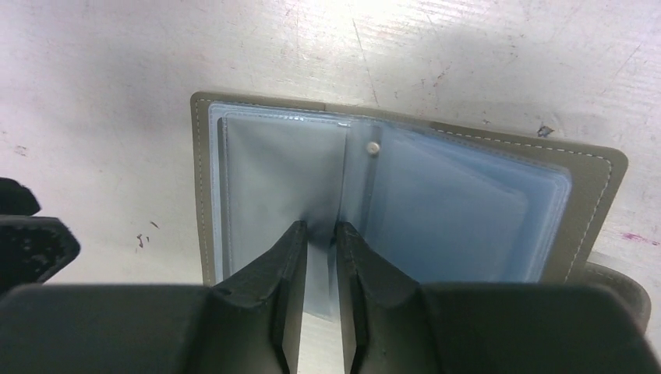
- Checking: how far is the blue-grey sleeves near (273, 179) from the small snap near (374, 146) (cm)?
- 5 cm
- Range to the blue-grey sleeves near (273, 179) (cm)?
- 15 cm from the camera.
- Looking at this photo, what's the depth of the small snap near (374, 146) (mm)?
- Close to 132 mm.
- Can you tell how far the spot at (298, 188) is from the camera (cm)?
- Around 15 cm.
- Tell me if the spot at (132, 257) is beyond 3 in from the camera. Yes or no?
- yes
